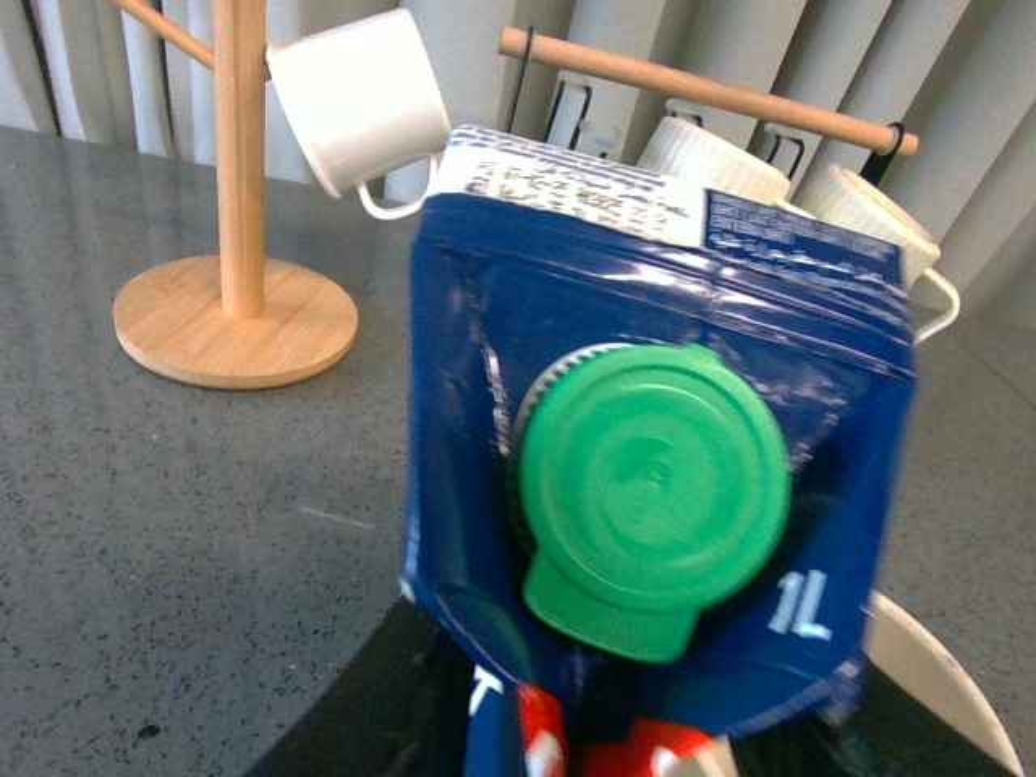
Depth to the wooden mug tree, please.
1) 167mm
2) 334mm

2

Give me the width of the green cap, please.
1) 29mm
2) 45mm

1

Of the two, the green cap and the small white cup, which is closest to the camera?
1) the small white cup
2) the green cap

2

